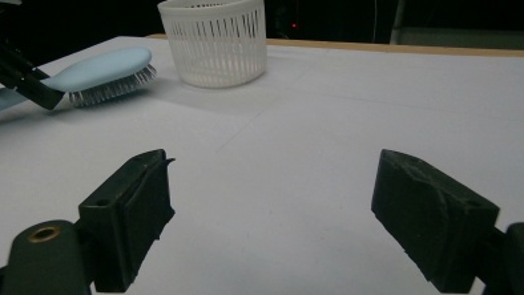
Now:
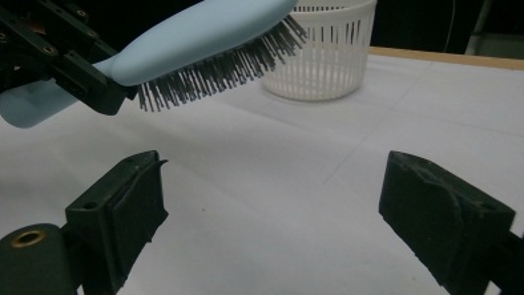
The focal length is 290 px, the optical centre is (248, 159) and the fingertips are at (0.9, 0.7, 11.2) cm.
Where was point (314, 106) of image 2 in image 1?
[223, 92]
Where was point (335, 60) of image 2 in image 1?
[240, 51]
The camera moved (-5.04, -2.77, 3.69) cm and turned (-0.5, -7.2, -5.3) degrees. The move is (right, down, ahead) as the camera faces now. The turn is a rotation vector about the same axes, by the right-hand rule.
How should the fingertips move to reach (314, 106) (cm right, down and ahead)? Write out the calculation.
Match in image 1: (223, 92)
Lens distortion: small
Without the rotation = (223, 92) rotated by (0.5, 7.2, 5.3) degrees = (266, 89)
Shift in x = 266 - 314 = -48 px
Pixels from centre = 266 - 248 = 18 px
Depth = (focal length * move right - pixels from centre * move ahead) / shift = (290 * (-5.04) - 18 * 3.69) / (-48) = (-1461.6 - 66.42) / (-48) = -1528.02 / (-48) = 31.8 cm
Right of the camera = (x - centre x) * depth / focal length = (314 - 248) * 31.8 / 290 = 7.2 cm
Down from the camera = (y - centre y) * depth / focal length = (106 - 159) * 31.8 / 290 = -5.8 cm
Offset = (right, down, depth) - fingertips = (7.2, -5.8, 31.8) - (0.9, 0.7, 11.2) = (6.3, -6.5, 20.6) cm
Between the fingers? no
